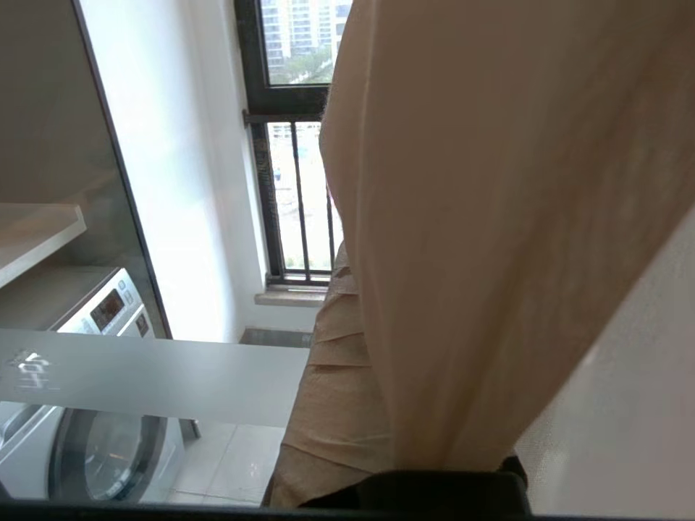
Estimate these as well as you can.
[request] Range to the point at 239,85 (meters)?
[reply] 1.63 meters
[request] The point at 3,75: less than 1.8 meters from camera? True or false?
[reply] true
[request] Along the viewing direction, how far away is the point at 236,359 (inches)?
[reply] 13 inches
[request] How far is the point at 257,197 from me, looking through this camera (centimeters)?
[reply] 183 centimeters
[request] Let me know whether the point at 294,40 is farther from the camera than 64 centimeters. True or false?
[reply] true
